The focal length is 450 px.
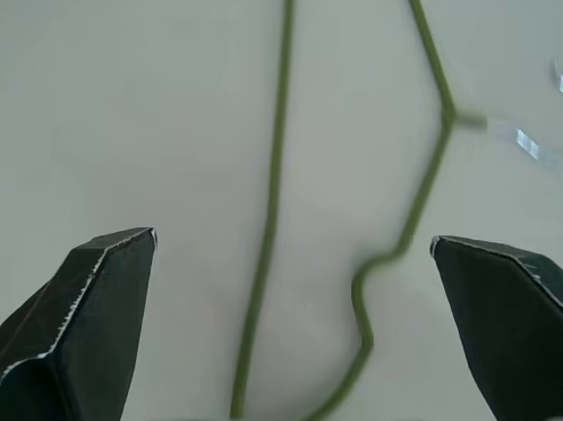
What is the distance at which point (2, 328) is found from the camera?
5.9 cm

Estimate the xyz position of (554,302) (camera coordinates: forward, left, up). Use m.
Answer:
(0.067, -0.040, -0.014)

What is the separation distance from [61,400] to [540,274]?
0.241 feet

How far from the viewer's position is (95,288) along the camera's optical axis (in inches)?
2.58

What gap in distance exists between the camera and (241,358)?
0.496ft

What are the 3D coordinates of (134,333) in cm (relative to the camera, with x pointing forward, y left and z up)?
(8.4, 2.8, -2.4)

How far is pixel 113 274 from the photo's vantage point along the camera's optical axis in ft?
0.238

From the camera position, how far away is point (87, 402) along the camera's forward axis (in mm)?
62

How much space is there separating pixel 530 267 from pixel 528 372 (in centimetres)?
1.7

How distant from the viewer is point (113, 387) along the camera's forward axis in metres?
0.072

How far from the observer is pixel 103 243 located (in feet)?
0.259

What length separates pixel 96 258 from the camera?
7.1 centimetres

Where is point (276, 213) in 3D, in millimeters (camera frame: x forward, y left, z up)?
(179, 2, -1)

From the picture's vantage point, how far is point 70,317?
0.196ft

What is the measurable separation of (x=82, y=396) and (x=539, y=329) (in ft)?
0.224

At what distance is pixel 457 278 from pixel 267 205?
95 mm
